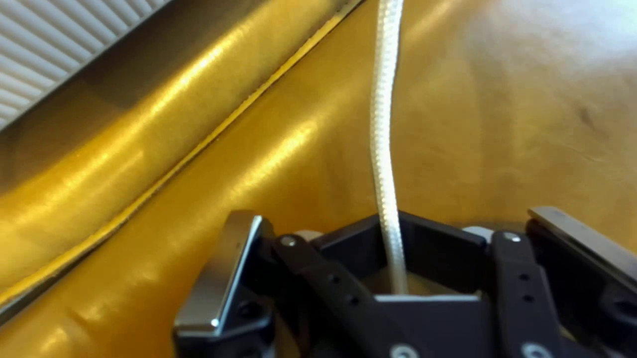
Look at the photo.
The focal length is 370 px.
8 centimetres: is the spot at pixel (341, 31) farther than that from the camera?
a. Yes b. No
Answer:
a. Yes
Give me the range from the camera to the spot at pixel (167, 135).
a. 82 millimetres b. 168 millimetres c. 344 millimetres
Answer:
b. 168 millimetres
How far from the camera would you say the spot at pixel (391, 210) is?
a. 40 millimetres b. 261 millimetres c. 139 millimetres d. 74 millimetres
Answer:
c. 139 millimetres
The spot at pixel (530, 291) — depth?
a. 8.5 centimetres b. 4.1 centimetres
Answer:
a. 8.5 centimetres
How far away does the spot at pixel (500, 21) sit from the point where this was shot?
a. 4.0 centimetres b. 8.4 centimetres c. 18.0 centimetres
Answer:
c. 18.0 centimetres
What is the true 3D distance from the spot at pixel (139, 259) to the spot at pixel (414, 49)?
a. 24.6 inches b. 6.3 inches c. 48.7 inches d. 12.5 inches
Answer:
b. 6.3 inches
